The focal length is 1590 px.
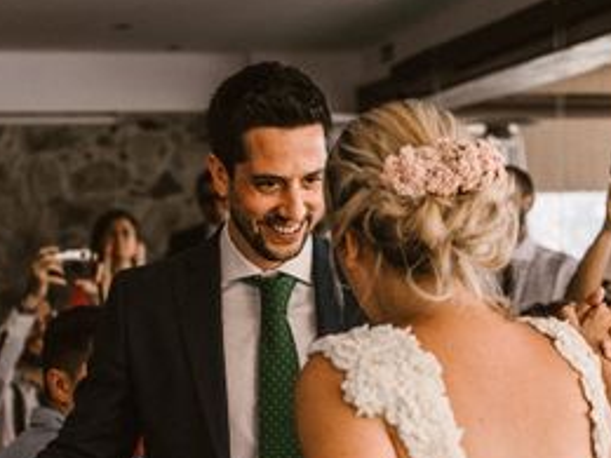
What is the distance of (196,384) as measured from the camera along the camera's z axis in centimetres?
218

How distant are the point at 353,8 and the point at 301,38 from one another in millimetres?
1324

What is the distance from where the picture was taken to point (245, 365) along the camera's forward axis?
7.31 feet

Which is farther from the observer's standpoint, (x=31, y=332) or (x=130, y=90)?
(x=130, y=90)

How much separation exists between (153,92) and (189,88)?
0.22 meters

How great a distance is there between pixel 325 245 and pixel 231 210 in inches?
5.9

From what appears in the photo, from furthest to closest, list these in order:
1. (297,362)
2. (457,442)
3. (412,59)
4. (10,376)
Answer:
(412,59) → (10,376) → (297,362) → (457,442)

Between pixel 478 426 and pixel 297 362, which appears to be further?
pixel 297 362

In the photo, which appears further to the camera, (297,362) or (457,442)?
(297,362)

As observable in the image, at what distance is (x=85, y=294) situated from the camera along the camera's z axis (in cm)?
551

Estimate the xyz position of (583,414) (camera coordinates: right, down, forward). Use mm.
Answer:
(310, 207, 1746)

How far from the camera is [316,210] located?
7.45 ft

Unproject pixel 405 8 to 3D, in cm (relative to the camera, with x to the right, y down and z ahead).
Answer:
(52, -115, 829)

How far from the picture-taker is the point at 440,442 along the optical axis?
5.29 feet

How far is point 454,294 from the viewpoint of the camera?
172 cm

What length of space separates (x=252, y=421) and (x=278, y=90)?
464mm

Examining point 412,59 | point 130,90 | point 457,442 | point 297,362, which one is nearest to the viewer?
point 457,442

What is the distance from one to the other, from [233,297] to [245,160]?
0.64 feet

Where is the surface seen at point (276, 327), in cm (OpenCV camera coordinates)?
(-4, 14, 224)

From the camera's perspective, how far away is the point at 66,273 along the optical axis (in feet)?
18.2

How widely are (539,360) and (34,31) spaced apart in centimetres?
762

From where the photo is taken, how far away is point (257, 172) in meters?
2.24

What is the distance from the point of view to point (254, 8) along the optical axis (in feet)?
26.9
